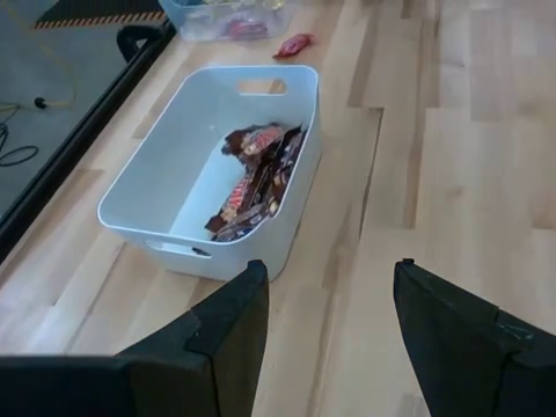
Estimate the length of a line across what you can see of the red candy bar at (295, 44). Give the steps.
Actual size ≈ 6.1 cm
Edge pixels: (274, 57), (311, 35)
Size in pixels = √((311 − 274)² + (57 − 35)²) = 43 px
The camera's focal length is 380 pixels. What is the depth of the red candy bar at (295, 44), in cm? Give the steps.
Distance = focal length × actual size ÷ size in pixels = 380 × 6.1 ÷ 43 = 53.9 cm
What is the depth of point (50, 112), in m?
2.211
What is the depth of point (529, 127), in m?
0.352
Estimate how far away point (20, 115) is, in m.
2.265
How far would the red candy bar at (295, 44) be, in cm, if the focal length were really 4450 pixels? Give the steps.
Distance = focal length × actual size ÷ size in pixels = 4450 × 6.1 ÷ 43 = 631.3 cm
